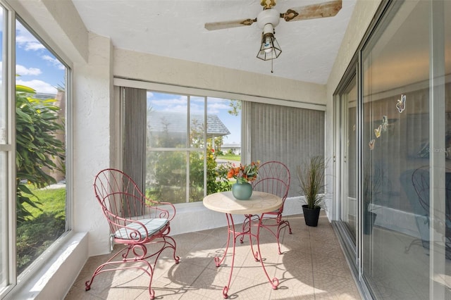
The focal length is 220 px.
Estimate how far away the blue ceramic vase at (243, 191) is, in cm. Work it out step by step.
Edge pixels: (231, 190), (252, 190)
Physical size ≈ 21.5 cm
Size in the image = 252 − 231 = 21 px
Distance from the camera = focal length × physical size ÷ size in the image = 220 × 21.5 ÷ 21 = 225.2 cm
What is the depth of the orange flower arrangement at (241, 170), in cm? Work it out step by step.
Edge pixels: (226, 175), (258, 171)
Physical size ≈ 32.8 cm
Size in the image = √((258 − 226)² + (175 − 171)²) = 32 px
Distance from the camera = focal length × physical size ÷ size in the image = 220 × 32.8 ÷ 32 = 225.5 cm
